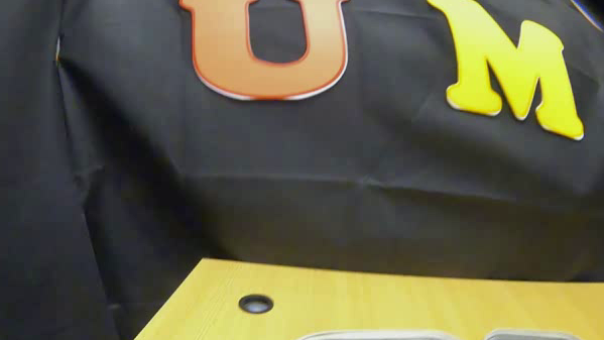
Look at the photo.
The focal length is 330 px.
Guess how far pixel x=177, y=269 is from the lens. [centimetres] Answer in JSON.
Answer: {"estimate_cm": 55.2}
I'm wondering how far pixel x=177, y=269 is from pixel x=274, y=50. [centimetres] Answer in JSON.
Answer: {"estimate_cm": 49.5}
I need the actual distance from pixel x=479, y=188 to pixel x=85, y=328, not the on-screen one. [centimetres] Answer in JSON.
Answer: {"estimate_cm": 79.0}
